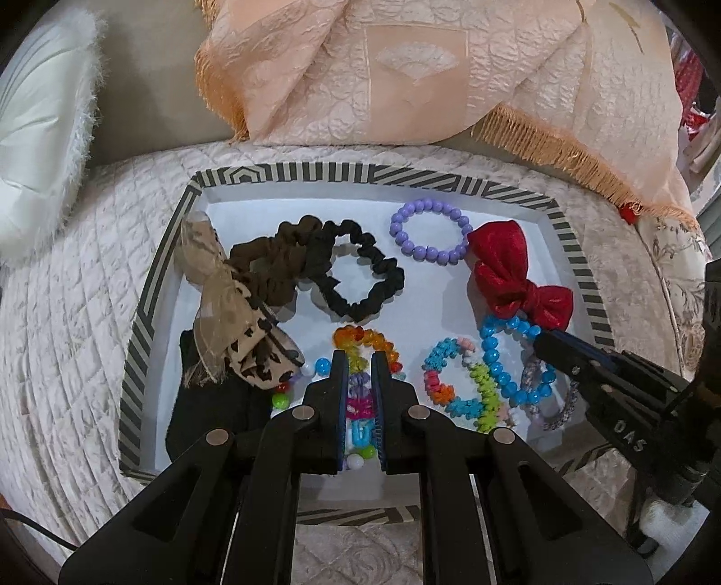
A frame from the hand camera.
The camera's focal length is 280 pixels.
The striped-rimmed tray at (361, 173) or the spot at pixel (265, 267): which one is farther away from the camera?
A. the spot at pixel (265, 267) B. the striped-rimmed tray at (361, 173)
B. the striped-rimmed tray at (361, 173)
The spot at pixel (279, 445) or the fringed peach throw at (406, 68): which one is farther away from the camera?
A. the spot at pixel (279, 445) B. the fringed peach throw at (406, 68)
B. the fringed peach throw at (406, 68)
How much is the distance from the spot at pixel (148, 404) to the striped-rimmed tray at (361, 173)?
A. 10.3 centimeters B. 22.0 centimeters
B. 22.0 centimeters
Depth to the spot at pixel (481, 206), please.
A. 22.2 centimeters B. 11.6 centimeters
A. 22.2 centimeters
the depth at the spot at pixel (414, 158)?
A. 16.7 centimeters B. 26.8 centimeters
B. 26.8 centimeters
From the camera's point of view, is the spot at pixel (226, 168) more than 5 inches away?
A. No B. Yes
B. Yes
